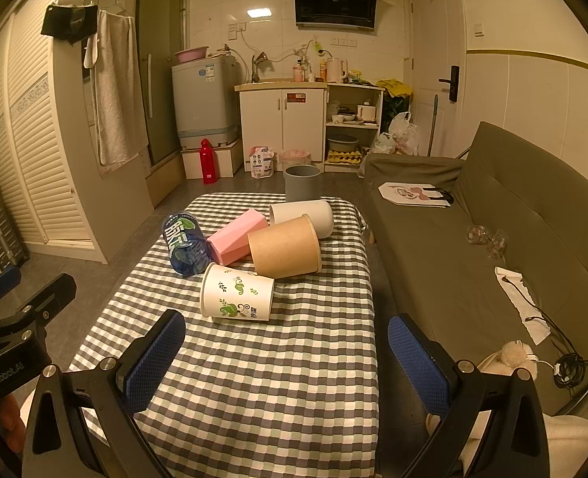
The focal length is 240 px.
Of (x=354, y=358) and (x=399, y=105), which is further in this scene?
(x=399, y=105)

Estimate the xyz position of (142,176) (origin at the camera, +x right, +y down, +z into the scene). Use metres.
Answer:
(-1.043, -0.435, 1.413)

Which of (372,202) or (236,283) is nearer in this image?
(236,283)

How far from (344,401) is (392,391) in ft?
1.80

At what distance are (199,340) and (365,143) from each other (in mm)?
2250

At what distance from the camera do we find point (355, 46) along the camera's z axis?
5.660ft

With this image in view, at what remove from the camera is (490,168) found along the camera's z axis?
78.0 cm

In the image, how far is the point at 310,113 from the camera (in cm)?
181.8

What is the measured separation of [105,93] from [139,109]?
35.4cm

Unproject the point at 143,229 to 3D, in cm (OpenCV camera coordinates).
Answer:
(-99.6, -6.5, 140.0)

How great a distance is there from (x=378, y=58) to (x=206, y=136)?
177.8cm

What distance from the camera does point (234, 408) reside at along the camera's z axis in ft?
0.66

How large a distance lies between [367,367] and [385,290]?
817 millimetres

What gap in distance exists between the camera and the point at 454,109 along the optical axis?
3.818 feet

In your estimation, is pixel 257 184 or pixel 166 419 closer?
pixel 166 419

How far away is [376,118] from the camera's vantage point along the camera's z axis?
75.07 inches

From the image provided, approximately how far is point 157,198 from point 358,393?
6.283 feet

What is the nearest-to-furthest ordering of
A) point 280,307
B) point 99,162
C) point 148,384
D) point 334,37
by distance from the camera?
1. point 148,384
2. point 280,307
3. point 99,162
4. point 334,37

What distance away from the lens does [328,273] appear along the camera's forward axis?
14.67 inches

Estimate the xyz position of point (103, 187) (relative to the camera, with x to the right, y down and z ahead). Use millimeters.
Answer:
(-1066, -296, 1045)

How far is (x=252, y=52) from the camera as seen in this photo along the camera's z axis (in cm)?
181.4

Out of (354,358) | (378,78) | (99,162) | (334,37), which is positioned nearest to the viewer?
(354,358)

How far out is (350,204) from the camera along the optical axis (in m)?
0.56
